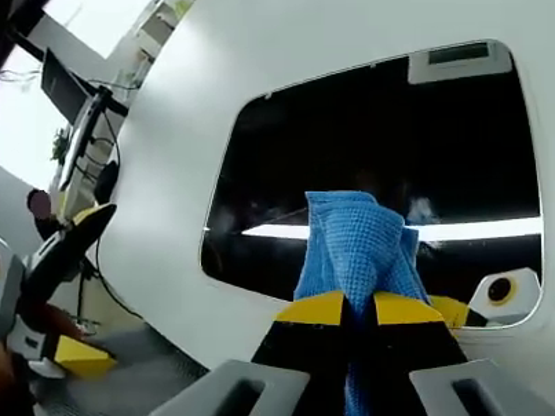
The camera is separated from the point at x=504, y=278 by 3.5 inches.
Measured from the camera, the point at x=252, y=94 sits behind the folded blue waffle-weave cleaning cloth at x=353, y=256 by 6.3 inches.
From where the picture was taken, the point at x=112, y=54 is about 144.4 inches away.
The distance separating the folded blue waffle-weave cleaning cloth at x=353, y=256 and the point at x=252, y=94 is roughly 8.3 inches.
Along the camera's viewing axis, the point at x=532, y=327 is 3.1 inches out.
